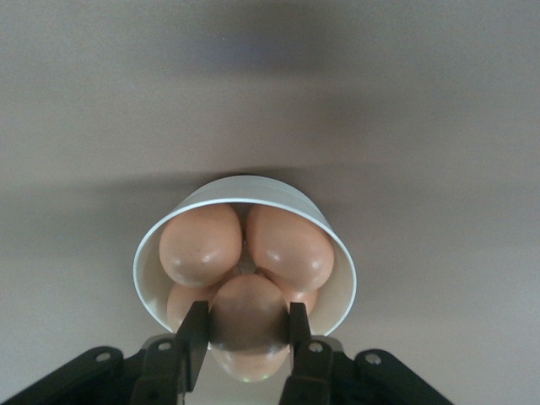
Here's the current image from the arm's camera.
Quick one: depth of the bowl @ (x=342, y=253) in centimeters? -> 17.2 cm.
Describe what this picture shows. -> A black gripper holds a brown egg at the front of a white, round container with more brown eggs inside, on a plain pale surface.
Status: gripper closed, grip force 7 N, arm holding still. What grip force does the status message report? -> The reported grip force is 7 N.
From where this photo was taken, how far away is the egg @ (x=248, y=325) in centimeters? -> 14.0 cm.
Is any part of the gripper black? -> Yes, the gripper's fingers are black.
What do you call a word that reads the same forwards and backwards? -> A palindrome
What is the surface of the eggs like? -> The eggs look smooth and slightly shiny, with no printed pattern.
